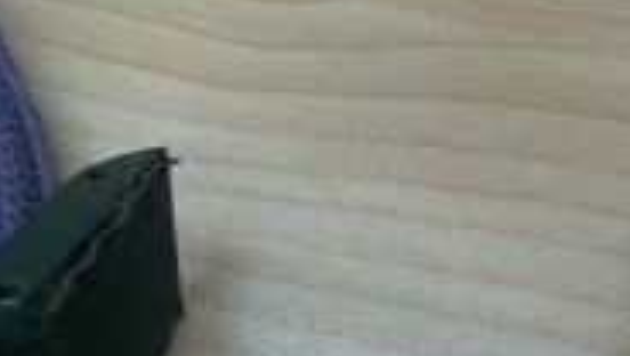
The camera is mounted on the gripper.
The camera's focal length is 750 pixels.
Question: How far back from the lens is the spot at pixel [148, 350]?
A) 0.088m
B) 0.189m
C) 0.879m
D) 0.408m
Answer: A) 0.088m

Question: Please determine how far apart the spot at pixel [142, 49] and the spot at pixel [148, 350] are.
A) 0.057m
B) 0.031m
Answer: A) 0.057m

Question: In this photo, does the spot at pixel [142, 49] lie less than 0.06m from the point the shot was taken from?
A) No
B) Yes
Answer: A) No

